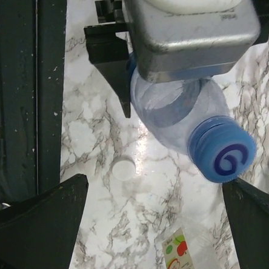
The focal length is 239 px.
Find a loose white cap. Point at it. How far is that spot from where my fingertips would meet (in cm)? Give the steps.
Where the fingertips would meet: at (153, 177), depth ≈ 14.9 cm
Loose white cap: at (123, 169), depth ≈ 39.0 cm
Ahead = object depth − fingertip depth = 39.0 − 14.9 = 24.1 cm
Right of the fingertips ≈ -6.0 cm
Down from the fingertips ≈ 1.7 cm
Straight-line distance = √(ahead² + right² + down²) = √(24.1² + (-6.0)² + 1.7²) = 24.9 cm
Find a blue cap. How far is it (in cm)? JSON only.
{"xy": [222, 151], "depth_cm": 11.4}
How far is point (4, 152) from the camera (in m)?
0.356
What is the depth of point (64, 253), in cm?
11.4
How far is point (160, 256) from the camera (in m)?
0.496
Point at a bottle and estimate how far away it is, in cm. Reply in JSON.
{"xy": [174, 112], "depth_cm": 14.2}
